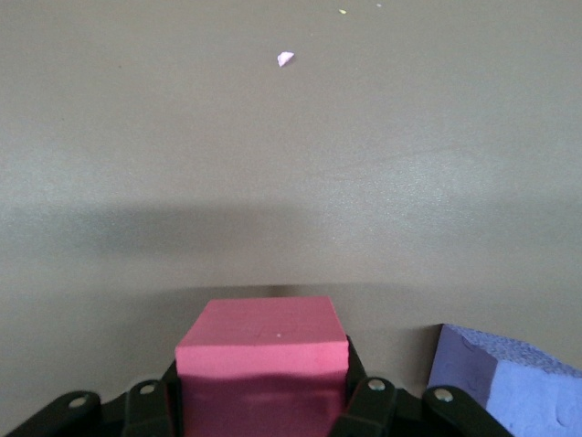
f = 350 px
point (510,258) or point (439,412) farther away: Point (510,258)
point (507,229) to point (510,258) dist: 0.02 metres
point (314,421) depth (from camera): 0.12 metres
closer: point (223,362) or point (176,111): Point (223,362)
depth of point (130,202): 0.22 metres
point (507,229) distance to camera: 0.22 metres
